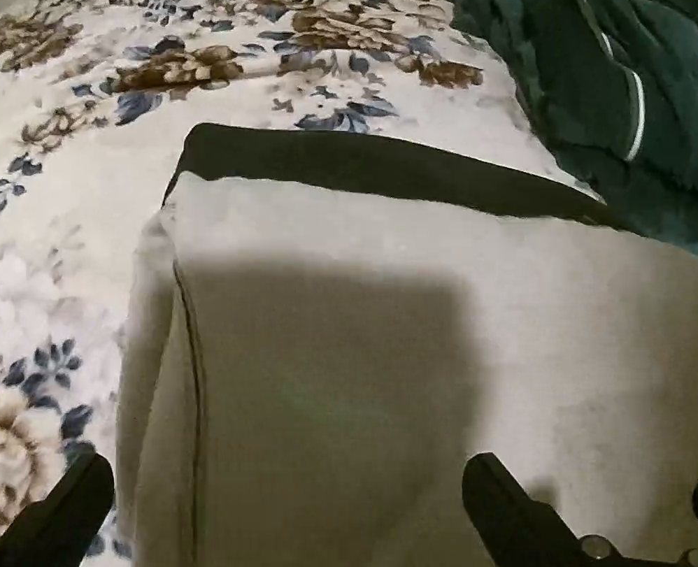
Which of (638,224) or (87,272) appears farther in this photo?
(638,224)

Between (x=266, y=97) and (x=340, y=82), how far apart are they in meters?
0.09

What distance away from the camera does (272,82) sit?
0.43 m

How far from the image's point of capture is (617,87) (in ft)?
1.28

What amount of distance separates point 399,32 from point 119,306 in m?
0.51

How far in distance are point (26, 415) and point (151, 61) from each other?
0.42 m

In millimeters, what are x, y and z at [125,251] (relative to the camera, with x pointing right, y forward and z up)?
(-165, 292, 27)

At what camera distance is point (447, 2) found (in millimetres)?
638

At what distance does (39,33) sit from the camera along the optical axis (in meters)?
0.47

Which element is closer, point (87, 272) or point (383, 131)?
point (87, 272)

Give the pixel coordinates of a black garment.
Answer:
(353, 154)

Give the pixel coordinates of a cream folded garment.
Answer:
[353,389]

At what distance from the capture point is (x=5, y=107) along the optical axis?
0.37 metres

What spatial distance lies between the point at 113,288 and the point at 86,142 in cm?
18.1

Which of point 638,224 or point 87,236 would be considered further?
point 638,224

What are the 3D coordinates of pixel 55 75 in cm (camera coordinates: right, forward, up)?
(-35.2, 40.4, 27.8)

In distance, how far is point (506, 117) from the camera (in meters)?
0.48

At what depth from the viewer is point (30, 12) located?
1.731ft

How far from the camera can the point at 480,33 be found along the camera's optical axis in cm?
58.3
